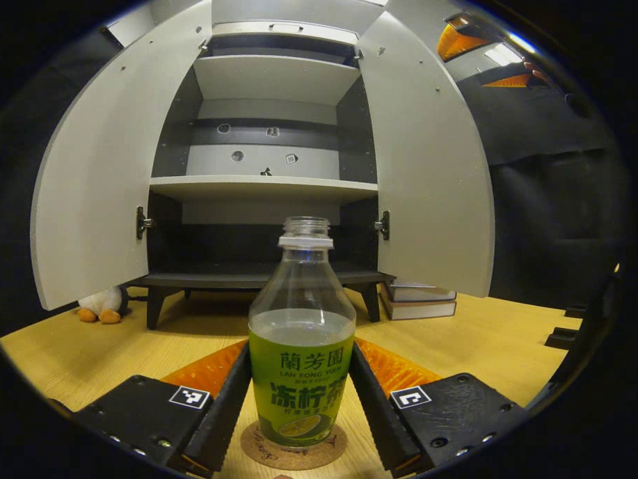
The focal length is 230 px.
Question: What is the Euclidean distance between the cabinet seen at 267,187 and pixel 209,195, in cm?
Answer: About 14.7cm.

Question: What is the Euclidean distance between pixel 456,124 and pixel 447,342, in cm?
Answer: About 43.6cm.

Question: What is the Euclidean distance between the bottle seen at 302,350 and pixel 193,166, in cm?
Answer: About 65.6cm.

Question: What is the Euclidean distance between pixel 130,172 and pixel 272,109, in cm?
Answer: About 54.0cm.

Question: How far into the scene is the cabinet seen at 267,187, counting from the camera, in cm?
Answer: 39.2cm, roughly.

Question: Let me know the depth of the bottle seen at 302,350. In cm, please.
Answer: Approximately 8.9cm.

